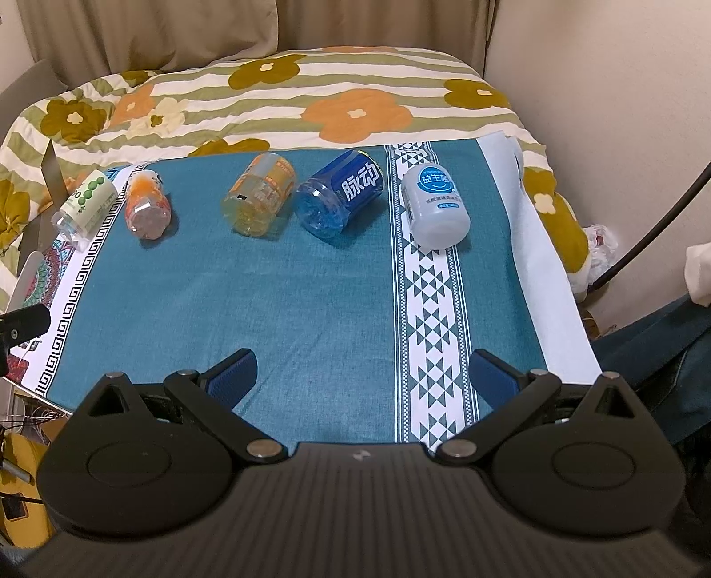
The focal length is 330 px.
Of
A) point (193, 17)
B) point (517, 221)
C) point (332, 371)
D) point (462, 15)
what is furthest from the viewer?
point (462, 15)

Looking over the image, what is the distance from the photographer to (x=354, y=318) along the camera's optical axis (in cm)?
30.4

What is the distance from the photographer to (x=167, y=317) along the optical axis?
11.91 inches

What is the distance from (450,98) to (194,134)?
0.76 m

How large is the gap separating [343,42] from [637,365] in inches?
59.93

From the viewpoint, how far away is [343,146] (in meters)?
0.74

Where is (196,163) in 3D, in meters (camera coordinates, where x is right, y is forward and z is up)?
(-0.247, 0.440, 0.166)

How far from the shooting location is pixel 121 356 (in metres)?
0.28

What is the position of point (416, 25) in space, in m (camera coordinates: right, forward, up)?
(0.248, 1.145, 1.091)

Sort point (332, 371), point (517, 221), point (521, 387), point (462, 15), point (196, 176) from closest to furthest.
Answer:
point (521, 387), point (332, 371), point (517, 221), point (196, 176), point (462, 15)

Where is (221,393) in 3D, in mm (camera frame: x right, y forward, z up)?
(-46, 99, -40)

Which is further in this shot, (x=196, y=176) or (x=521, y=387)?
(x=196, y=176)

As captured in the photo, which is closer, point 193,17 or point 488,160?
point 488,160

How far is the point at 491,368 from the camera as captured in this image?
11.3 cm

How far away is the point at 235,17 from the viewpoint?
0.99 meters

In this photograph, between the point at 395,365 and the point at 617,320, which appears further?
the point at 617,320

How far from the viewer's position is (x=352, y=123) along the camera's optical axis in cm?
79.3

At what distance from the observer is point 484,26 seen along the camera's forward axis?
1.03 m

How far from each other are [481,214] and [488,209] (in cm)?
1.5

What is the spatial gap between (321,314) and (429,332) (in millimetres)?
101

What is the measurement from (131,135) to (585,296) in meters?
1.33

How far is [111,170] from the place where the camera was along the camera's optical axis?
45.9 cm

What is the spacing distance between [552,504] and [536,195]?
600 millimetres
